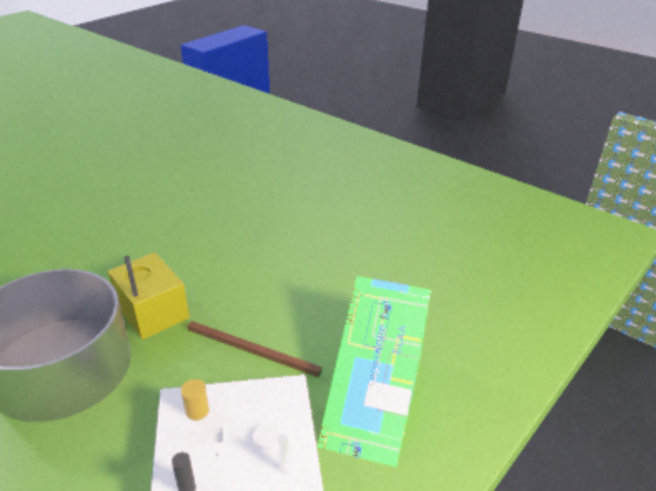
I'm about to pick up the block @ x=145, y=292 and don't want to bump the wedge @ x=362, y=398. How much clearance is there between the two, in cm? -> 20.3 centimetres.
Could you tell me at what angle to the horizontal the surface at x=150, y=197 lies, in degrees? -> 0°.
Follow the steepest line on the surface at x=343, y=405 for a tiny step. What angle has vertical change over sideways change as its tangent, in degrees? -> 34°.
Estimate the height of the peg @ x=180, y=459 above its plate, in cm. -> 4.1 centimetres.
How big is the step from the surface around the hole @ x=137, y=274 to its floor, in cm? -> 0.4 centimetres.
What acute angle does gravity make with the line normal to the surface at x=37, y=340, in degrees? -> 1°.
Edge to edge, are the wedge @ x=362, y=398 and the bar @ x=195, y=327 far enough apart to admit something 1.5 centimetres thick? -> Yes.
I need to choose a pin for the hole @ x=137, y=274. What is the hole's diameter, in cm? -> 3.1 centimetres.
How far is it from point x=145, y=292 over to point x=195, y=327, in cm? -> 7.1 centimetres.
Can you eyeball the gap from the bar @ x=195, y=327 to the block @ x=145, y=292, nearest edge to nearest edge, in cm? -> 1.5 centimetres.
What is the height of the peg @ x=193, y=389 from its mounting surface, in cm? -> 3.2 centimetres.
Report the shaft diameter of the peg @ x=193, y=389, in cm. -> 2.3 centimetres.
